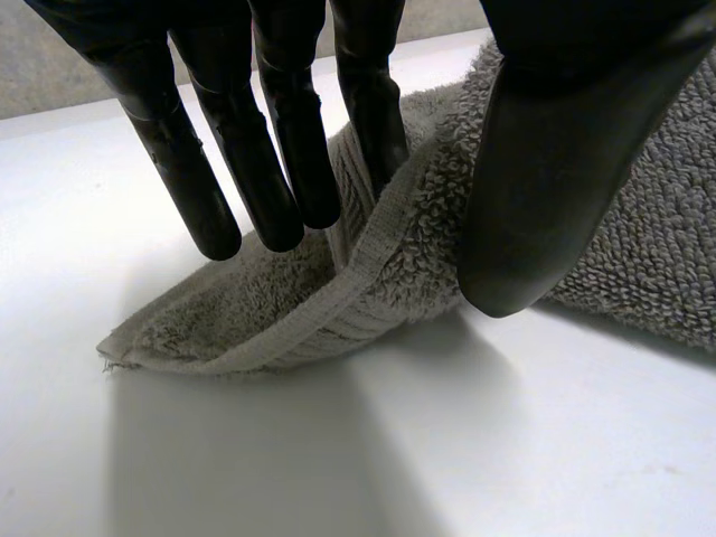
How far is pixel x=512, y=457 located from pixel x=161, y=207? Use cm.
29.0cm
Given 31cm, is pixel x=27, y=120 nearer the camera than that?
no
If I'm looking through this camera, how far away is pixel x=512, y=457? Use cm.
17.6cm
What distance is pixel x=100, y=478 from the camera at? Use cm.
18.0cm
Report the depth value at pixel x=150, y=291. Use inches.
10.4in
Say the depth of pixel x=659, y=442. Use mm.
177mm
